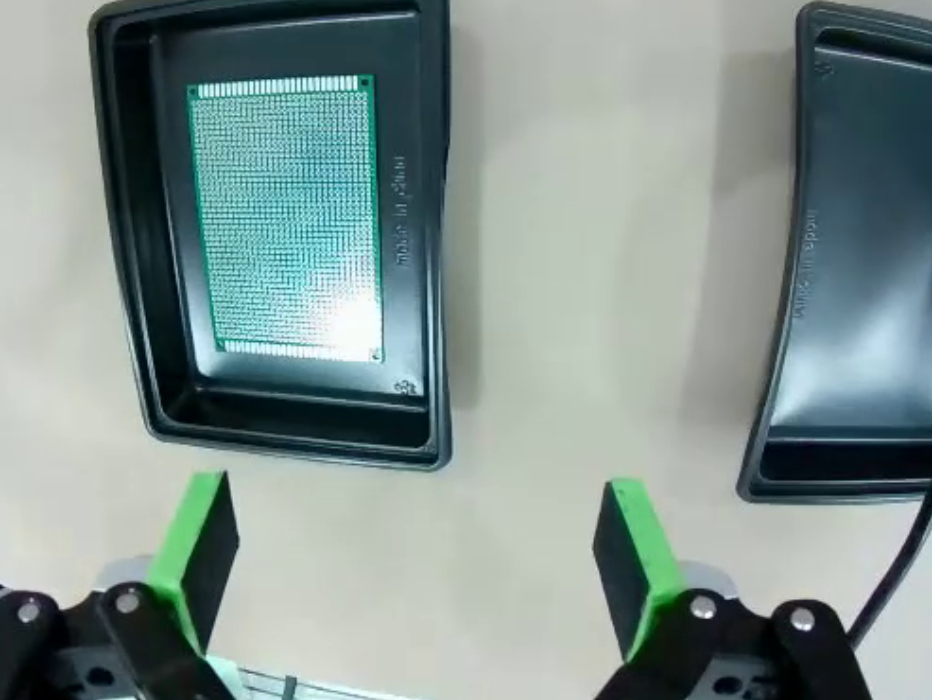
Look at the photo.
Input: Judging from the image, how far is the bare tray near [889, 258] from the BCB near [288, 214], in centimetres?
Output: 25.0 cm.
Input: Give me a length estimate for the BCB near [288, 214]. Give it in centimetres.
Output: 11.8 cm.
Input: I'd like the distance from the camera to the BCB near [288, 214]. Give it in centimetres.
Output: 27.3 cm.
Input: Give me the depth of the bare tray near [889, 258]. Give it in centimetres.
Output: 22.6 cm.
